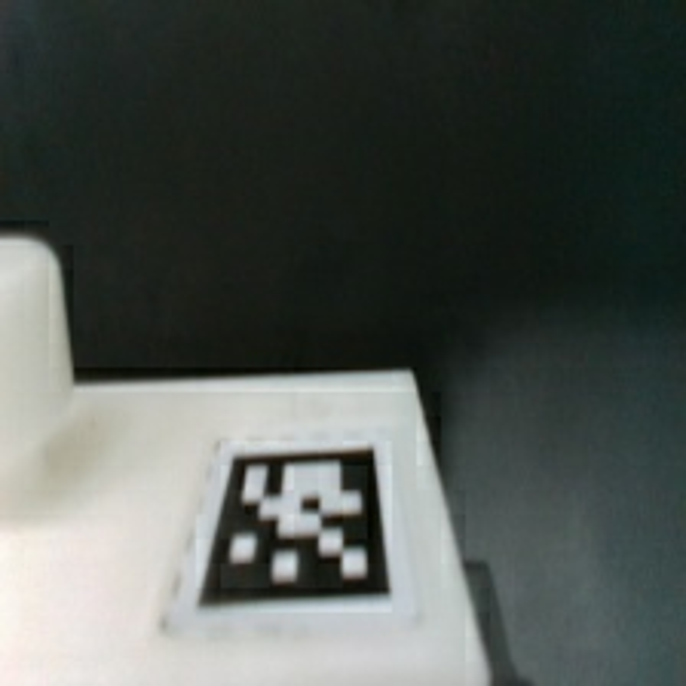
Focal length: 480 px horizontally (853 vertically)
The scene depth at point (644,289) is 0.092 m.
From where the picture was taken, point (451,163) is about 0.088 m away.
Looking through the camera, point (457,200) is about 0.089 m away.
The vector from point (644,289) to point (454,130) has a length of 0.040 m.
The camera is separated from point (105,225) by 0.089 m.
